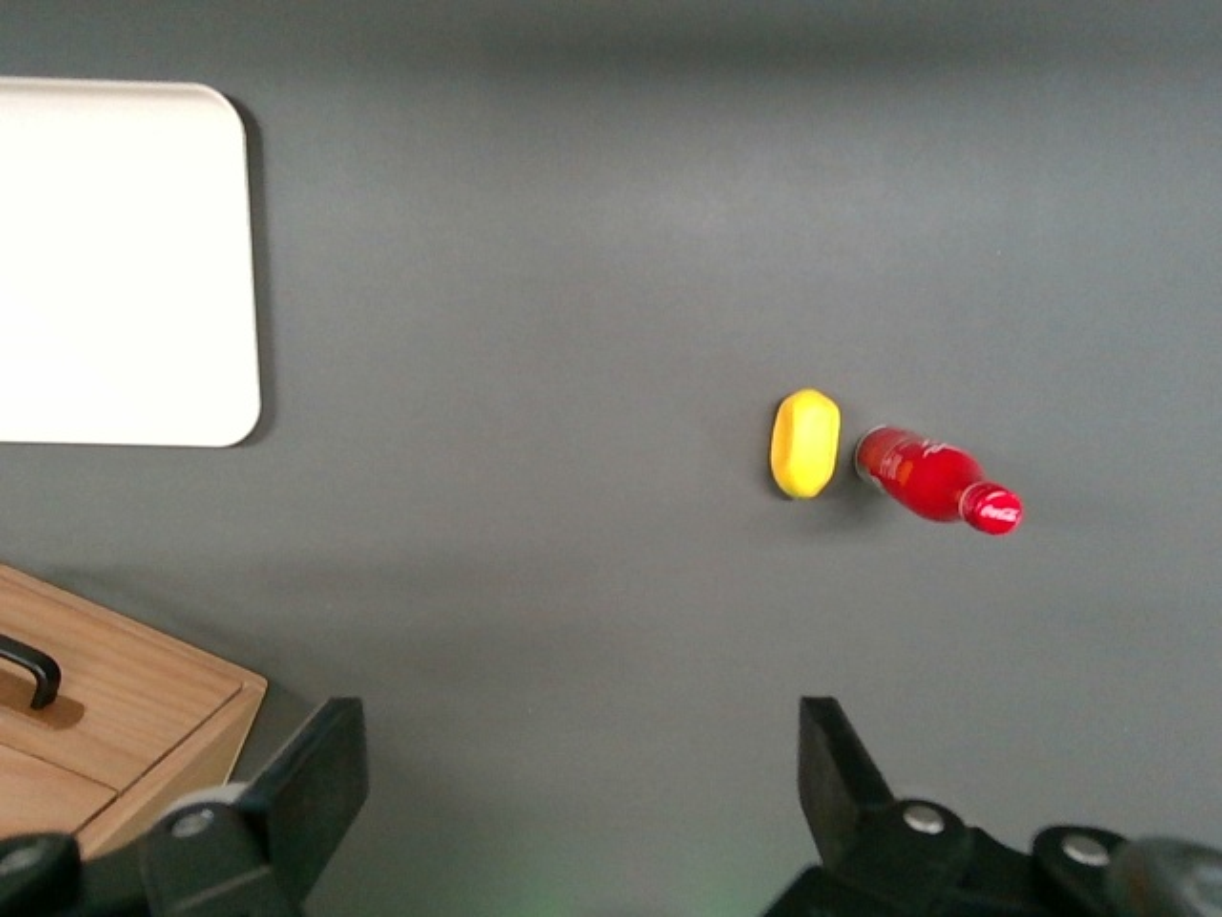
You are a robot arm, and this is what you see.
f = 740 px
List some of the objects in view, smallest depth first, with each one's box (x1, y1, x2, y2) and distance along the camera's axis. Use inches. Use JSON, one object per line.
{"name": "red bottle", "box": [855, 426, 1022, 535], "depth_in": 17.9}
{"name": "wooden box", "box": [0, 565, 265, 856], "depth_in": 20.0}
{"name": "yellow capsule container", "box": [771, 388, 840, 499], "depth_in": 21.5}
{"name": "white tray", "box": [0, 78, 260, 447], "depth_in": 22.0}

